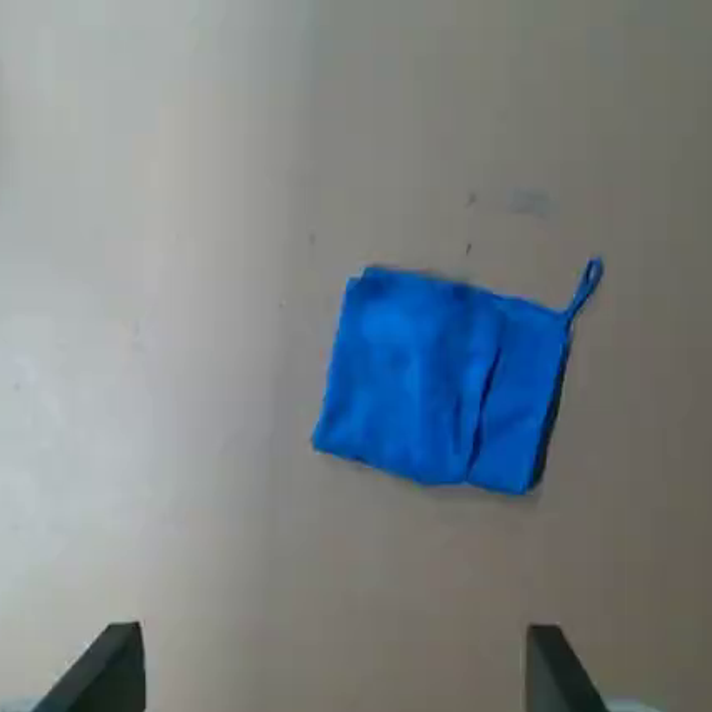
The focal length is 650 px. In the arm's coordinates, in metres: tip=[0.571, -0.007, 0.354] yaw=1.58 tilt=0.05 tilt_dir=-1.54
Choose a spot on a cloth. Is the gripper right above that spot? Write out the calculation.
Cloth: at (445, 371)
Spot straight below the gripper: (387, 424)
Offset right in the image ≈ 0.043 m
Offset up in the image ≈ 0.040 m
Image right, in the arm's axes = (cos(yaw), sin(yaw)) = (cos(1.58), sin(1.58)) = (-0.009, 1.000)
Image up, in the arm's axes = (-sin(yaw), cos(yaw)) = (-1.000, -0.009)
Move = offset right × image right + offset up × image up = 0.043 × (-0.009, 1.000) + 0.040 × (-1.000, -0.009) = (-0.040, 0.043) m
Goal = tip + move = (0.571, -0.007) + (-0.040, 0.043) = (0.531, 0.036) m
Length of the move = √((-0.040)² + 0.043²) = 0.059 m
Lined up (within 0.02 m)? 0.059 ≥ 0.02, so no
